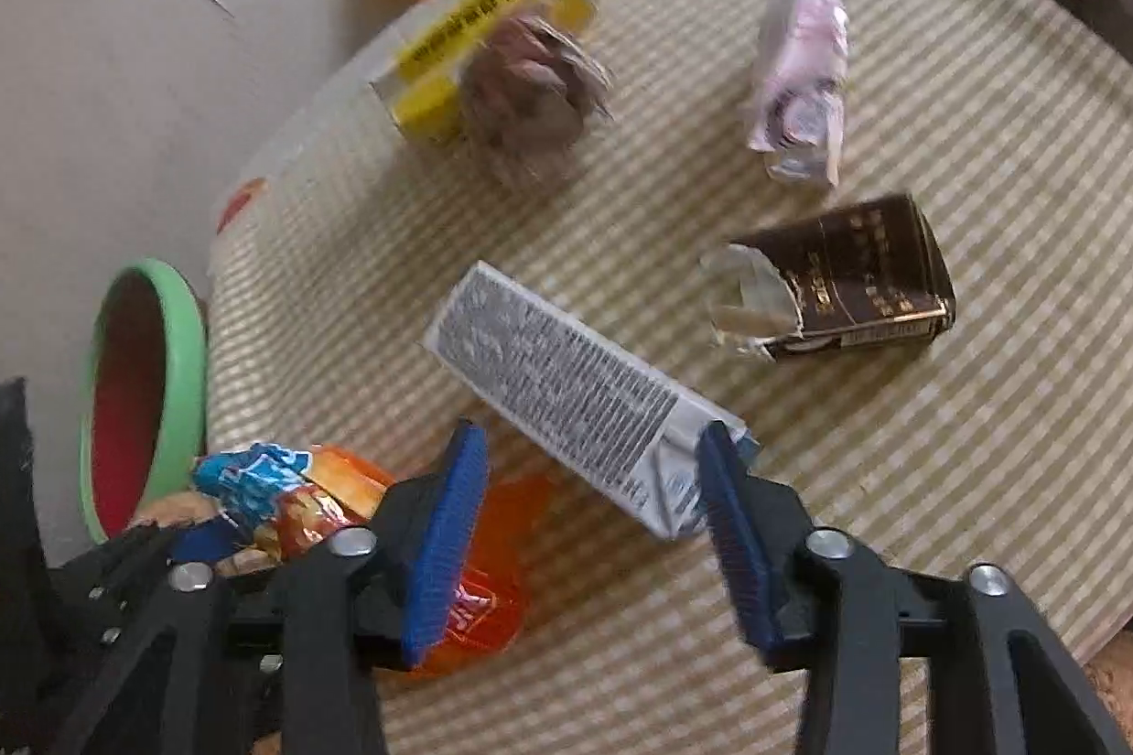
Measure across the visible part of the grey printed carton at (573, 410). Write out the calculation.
Real size: about 3.5 cm
Opposite edges: (544, 450), (620, 347)
Apparent size = sqrt((620 - 544)^2 + (450 - 347)^2) = 128 px
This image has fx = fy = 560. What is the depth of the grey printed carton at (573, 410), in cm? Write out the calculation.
Depth = focal length * real size / apparent size = 560 * 3.5 / 128 = 15.3 cm
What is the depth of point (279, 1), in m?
0.537
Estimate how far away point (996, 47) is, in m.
0.184
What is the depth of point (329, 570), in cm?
6.9
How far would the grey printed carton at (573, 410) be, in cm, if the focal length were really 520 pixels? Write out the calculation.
Depth = focal length * real size / apparent size = 520 * 3.5 / 128 = 14.2 cm
